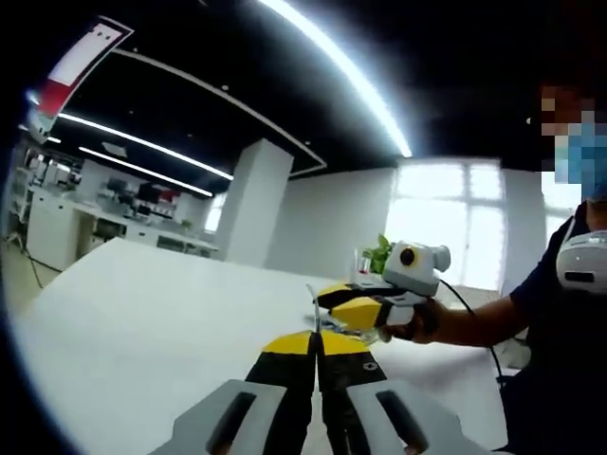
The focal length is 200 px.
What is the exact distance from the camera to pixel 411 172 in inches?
103.85

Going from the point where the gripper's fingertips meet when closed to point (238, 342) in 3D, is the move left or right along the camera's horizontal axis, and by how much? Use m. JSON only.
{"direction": "left", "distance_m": 0.092}

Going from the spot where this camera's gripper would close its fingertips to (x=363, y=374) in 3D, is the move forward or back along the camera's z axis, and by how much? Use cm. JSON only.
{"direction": "back", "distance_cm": 6.1}

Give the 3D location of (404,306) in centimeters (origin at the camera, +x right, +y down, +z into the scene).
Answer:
(9.6, 7.1, 18.7)

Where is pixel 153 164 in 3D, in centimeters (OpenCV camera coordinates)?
(-419.2, -195.8, 375.4)

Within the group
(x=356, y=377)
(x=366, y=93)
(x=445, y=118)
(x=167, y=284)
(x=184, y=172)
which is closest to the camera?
(x=356, y=377)

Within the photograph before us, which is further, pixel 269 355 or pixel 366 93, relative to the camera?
pixel 366 93

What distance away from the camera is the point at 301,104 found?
87.38 inches

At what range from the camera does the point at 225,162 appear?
12.966 ft

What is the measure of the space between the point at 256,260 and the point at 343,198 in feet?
5.714

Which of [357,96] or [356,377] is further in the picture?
[357,96]

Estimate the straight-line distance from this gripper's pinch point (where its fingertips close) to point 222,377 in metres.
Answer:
0.110

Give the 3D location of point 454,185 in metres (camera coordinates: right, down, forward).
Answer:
(1.924, -0.730, 2.164)

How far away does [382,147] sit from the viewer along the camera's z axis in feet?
8.981

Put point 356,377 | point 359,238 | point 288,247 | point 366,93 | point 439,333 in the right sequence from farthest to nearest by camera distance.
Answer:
point 288,247, point 359,238, point 366,93, point 439,333, point 356,377

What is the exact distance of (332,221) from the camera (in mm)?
3359

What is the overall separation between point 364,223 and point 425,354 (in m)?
2.788

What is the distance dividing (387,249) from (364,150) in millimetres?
2316

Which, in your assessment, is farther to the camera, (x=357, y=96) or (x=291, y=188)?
(x=291, y=188)

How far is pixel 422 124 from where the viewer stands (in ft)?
6.650

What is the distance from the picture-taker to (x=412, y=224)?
8.154ft

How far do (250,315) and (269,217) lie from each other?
2791mm

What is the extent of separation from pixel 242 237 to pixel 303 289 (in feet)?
7.246

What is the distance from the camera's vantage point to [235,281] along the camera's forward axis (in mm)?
606

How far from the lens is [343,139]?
2.811 meters

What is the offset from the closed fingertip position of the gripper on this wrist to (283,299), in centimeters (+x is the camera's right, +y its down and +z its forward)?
(-8.0, 11.6, 41.2)

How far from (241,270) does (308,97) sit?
228.8cm
